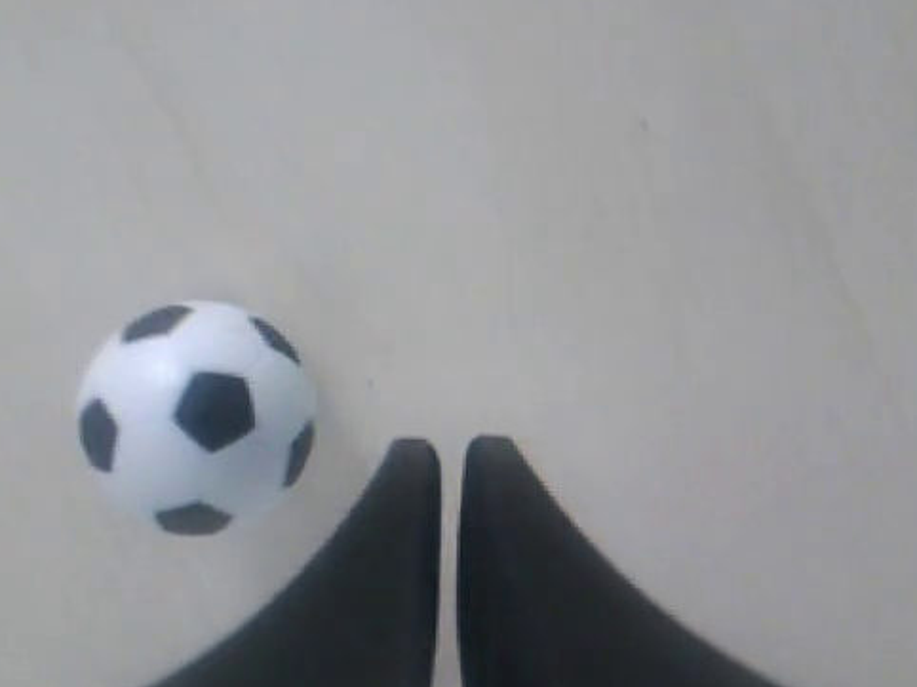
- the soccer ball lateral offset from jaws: Left by 3.6 cm
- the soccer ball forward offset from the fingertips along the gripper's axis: 1.2 cm
